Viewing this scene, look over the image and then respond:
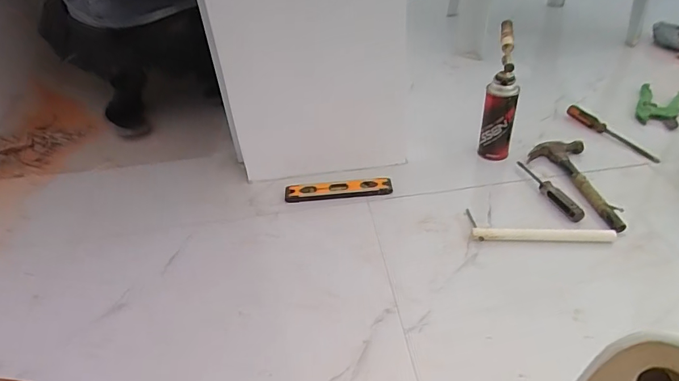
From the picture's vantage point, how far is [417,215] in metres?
0.801

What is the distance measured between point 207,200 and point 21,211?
39.5cm

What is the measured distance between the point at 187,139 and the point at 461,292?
77.4 cm

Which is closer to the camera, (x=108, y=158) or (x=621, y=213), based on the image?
(x=621, y=213)

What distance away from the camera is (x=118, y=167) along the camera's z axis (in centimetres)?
100.9

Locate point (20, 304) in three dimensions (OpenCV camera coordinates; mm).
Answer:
(-525, 187, 731)

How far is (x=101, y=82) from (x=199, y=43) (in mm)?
459

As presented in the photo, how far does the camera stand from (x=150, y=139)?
110.4cm

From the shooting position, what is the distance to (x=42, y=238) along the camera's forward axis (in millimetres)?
856

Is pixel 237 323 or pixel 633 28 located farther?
pixel 633 28

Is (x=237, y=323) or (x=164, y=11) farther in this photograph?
(x=164, y=11)

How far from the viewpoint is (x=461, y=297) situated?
666mm

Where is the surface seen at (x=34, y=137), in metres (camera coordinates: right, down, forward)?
(-0.778, -0.136, 1.137)

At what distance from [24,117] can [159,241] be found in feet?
2.906

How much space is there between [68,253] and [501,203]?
0.799 m

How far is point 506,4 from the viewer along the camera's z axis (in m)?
1.201

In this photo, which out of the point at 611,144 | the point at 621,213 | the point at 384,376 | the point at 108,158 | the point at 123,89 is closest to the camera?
the point at 384,376

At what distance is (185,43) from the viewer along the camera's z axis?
0.896 m

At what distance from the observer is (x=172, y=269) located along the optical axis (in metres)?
0.765

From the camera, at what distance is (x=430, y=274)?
0.707 m

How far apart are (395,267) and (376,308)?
0.299ft

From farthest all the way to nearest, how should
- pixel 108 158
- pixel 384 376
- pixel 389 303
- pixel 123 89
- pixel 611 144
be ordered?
1. pixel 123 89
2. pixel 108 158
3. pixel 611 144
4. pixel 389 303
5. pixel 384 376

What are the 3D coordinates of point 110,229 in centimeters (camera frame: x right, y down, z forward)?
(-44.4, 7.5, 86.3)
